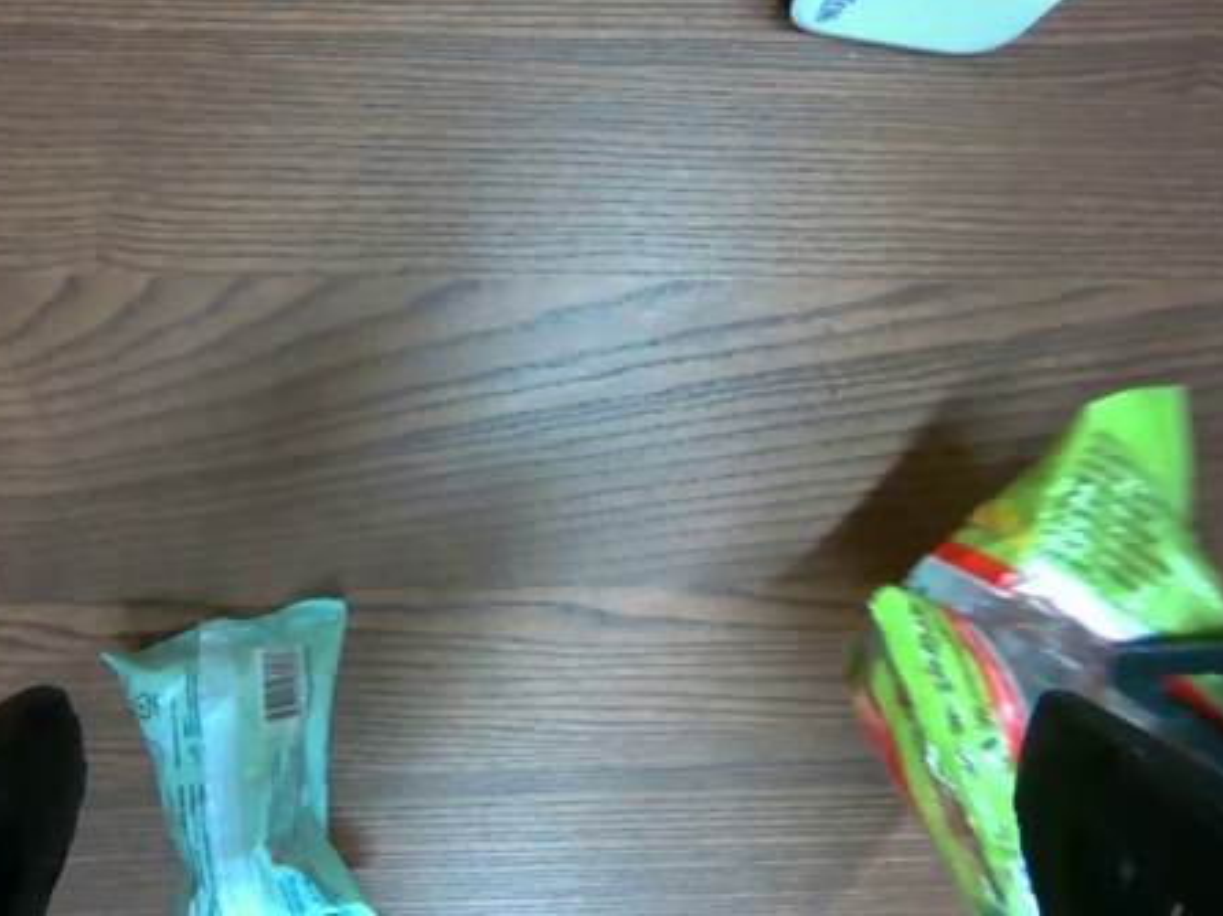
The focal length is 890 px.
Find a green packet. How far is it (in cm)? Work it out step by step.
Location: (1068, 574)
Opposite edges: (916, 809), (1188, 424)
Size in the image = sqrt((1188 - 916)^2 + (809 - 424)^2) = 471 px
Actual size ≈ 15.5 cm
Depth = focal length * actual size / size in the image = 890 * 15.5 / 471 = 29.3 cm
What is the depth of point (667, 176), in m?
0.344
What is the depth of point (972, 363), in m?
0.358
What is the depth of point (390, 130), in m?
0.334
